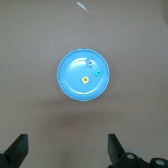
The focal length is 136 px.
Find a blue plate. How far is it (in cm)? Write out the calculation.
Location: (72, 75)
Edges: (57, 74), (109, 74)
Size in the image = 109 − 57 = 52 px
Physical size ≈ 19.9 cm
Distance from the camera = focal length × physical size ÷ size in the image = 136 × 19.9 ÷ 52 = 52.0 cm
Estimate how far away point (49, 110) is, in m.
0.56
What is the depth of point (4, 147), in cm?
58.1
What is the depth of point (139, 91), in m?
0.55
